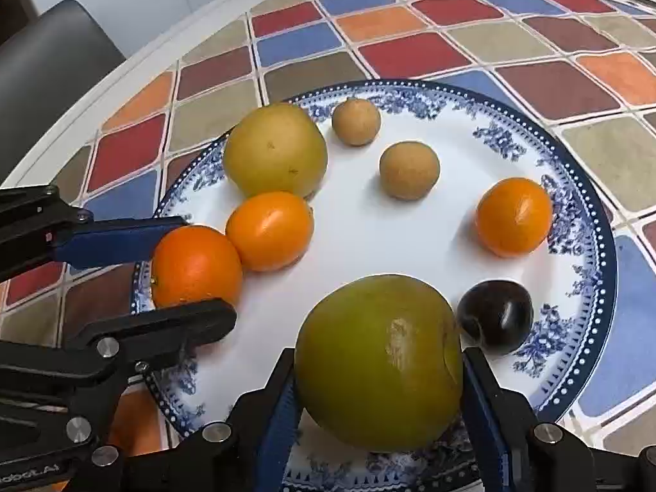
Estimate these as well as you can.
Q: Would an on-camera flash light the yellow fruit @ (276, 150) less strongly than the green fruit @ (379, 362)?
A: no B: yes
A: B
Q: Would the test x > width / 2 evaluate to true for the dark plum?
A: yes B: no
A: A
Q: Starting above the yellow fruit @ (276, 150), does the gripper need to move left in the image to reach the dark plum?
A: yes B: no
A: B
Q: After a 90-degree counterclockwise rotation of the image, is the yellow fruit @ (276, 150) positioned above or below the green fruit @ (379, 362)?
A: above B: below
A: B
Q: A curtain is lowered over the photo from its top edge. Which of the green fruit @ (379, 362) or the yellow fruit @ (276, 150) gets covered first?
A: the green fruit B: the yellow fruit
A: B
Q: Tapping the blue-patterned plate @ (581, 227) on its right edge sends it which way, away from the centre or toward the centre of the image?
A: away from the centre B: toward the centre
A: B
